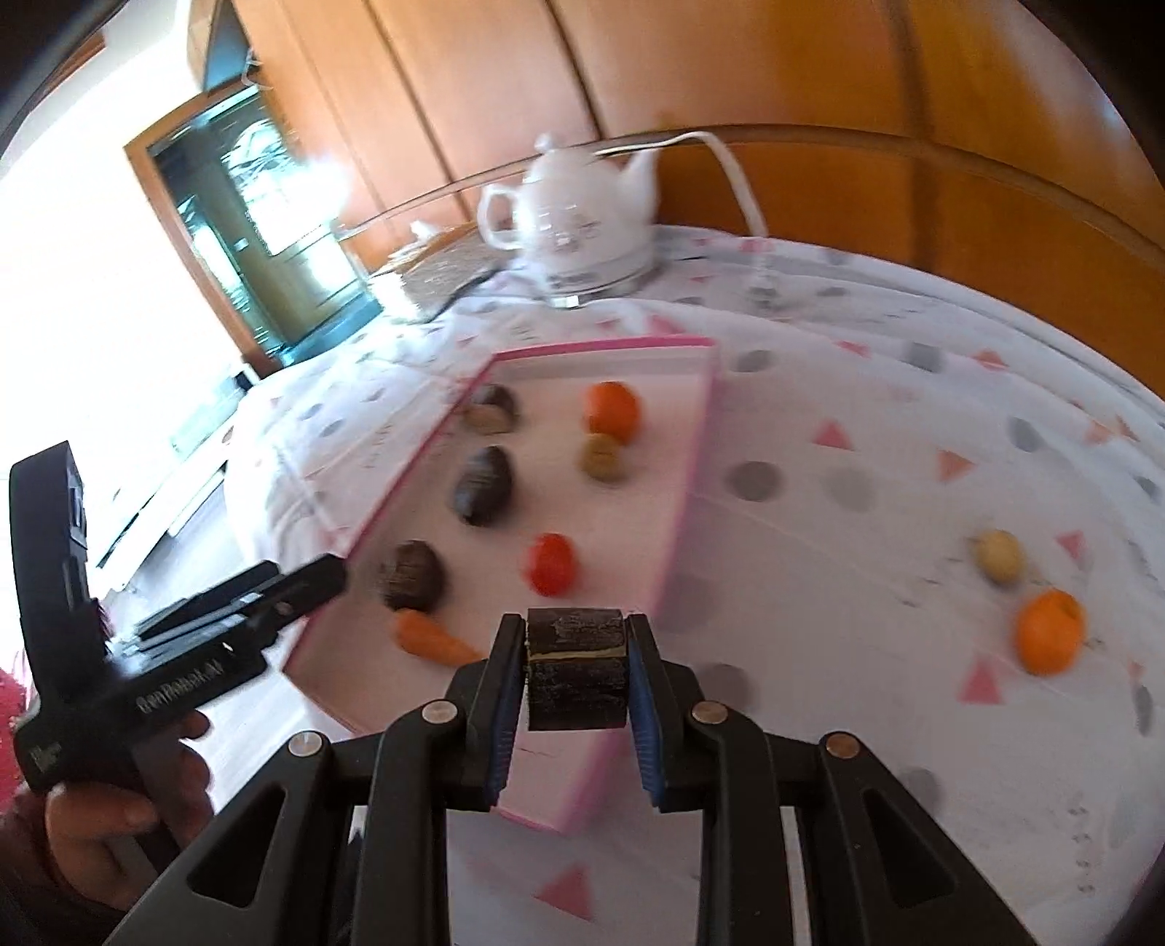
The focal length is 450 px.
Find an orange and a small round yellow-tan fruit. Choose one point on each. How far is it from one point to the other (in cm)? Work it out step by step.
Orange: at (612, 405), depth ≈ 25.6 cm
Small round yellow-tan fruit: at (601, 458), depth ≈ 24.8 cm
Gap in the image plane ≈ 3.3 cm
Depth gap = 25.6 − 24.8 = 0.8 cm
Distance = √(gap in the image plane² + depth gap²) = √(3.3² + 0.8²) = 3.4 cm
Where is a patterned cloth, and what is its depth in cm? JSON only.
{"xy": [892, 415], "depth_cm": 23.2}
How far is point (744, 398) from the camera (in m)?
0.276
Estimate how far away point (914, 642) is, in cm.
15.1
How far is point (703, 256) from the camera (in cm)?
43.5
